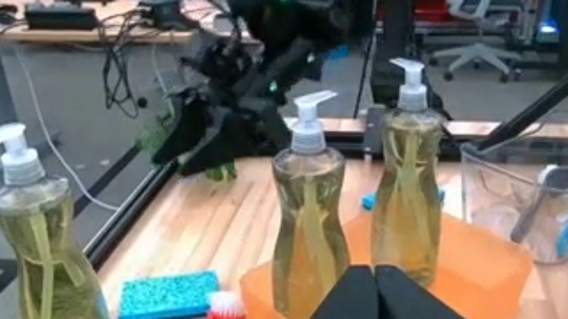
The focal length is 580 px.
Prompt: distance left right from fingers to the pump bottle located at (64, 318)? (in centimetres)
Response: 23.1 cm left

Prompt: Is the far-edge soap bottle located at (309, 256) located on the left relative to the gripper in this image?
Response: yes

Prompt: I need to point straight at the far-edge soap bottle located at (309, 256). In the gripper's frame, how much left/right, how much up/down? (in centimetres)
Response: 2.4 cm left / 16.2 cm down

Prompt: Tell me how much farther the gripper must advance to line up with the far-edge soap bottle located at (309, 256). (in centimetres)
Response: approximately 35.1 cm

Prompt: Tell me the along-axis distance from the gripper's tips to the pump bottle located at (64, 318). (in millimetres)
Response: approximately 323 mm

